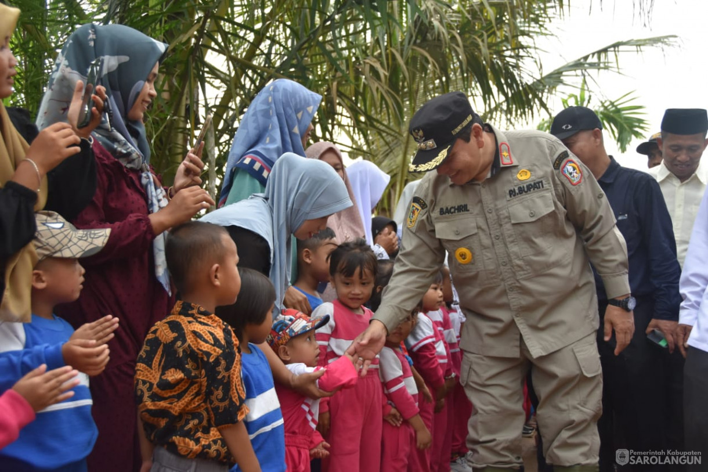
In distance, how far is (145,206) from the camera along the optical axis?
2699 millimetres

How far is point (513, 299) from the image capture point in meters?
3.32

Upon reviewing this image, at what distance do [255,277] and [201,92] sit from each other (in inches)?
107

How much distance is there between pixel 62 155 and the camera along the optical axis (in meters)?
2.13

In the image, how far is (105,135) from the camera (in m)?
2.63

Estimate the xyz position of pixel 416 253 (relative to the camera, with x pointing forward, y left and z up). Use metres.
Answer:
(3.58, -0.30, -0.08)

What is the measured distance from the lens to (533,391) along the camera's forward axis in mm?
3818

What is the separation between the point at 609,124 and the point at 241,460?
13460 mm

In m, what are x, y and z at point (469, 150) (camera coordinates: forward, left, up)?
(3.28, -0.51, 0.38)

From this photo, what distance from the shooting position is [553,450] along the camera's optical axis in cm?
327

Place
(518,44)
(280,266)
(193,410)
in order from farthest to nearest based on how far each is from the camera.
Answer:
(518,44) > (280,266) > (193,410)

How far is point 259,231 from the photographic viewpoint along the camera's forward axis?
304cm

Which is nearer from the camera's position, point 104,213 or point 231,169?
point 104,213

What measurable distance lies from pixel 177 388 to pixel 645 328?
9.36ft

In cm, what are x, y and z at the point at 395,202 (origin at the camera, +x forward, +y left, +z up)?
(976, -55, 44)

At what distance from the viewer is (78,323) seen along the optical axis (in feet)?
8.12

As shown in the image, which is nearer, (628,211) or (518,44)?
(628,211)

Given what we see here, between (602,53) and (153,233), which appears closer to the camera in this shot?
(153,233)

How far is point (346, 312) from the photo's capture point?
364 cm

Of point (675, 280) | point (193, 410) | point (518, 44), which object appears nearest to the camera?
point (193, 410)

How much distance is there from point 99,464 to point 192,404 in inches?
17.1

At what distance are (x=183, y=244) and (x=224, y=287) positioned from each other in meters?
0.20

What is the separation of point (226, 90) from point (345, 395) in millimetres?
2756
